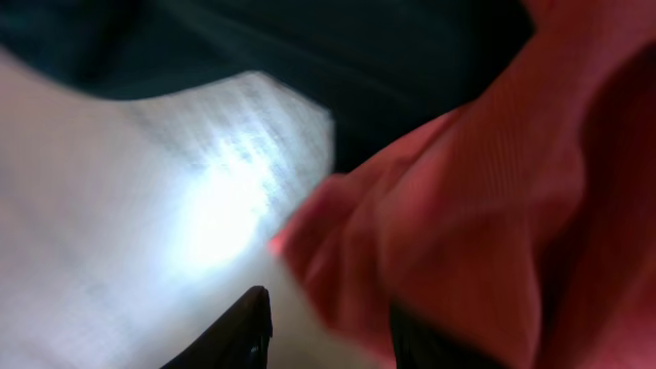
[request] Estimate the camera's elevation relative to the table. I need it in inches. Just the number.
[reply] 3.7
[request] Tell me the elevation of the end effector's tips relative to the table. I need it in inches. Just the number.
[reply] 0.6
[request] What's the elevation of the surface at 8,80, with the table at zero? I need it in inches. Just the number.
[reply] 0.0
